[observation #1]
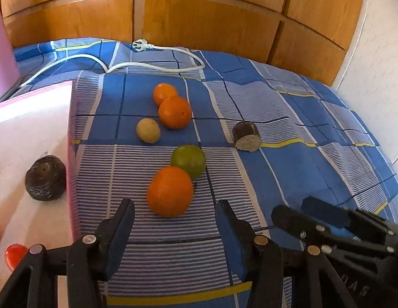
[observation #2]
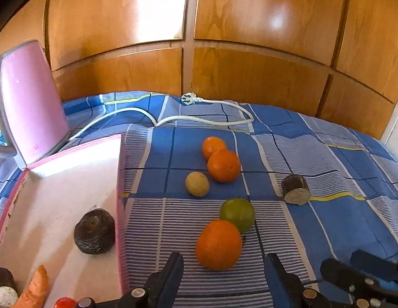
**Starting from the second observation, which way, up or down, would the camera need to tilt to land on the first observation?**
down

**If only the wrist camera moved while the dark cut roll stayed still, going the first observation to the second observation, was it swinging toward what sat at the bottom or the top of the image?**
the top

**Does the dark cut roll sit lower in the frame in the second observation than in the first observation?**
yes

